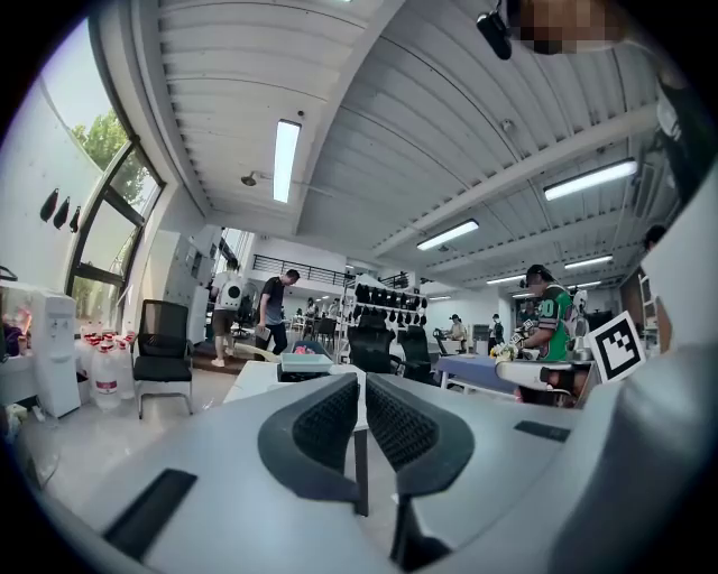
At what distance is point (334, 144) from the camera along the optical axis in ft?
5.07

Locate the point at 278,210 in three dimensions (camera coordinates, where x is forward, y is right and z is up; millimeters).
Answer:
(2942, -1596, 1529)

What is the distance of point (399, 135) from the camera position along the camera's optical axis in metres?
1.36

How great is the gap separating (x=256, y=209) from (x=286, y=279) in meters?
1.94

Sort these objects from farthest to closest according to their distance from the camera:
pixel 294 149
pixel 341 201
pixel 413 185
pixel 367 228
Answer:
pixel 367 228 > pixel 341 201 > pixel 413 185 > pixel 294 149

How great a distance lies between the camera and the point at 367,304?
3.42 metres

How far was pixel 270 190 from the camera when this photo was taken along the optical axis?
7.732 feet

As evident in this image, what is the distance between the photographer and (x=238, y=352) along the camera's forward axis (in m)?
2.67

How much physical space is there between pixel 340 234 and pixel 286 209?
1.31 meters

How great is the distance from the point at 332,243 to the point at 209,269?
260.6 centimetres

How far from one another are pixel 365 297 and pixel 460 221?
2.32 metres

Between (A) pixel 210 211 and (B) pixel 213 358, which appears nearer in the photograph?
(B) pixel 213 358

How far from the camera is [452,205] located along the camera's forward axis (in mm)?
2146

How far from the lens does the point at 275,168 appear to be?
1.50 m

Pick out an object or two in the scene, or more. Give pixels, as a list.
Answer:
- pan (305, 362)

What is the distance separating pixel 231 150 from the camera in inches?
59.27

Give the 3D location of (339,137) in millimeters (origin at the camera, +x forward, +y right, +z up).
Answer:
(1459, -231, 1631)

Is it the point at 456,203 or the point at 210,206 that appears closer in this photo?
the point at 456,203
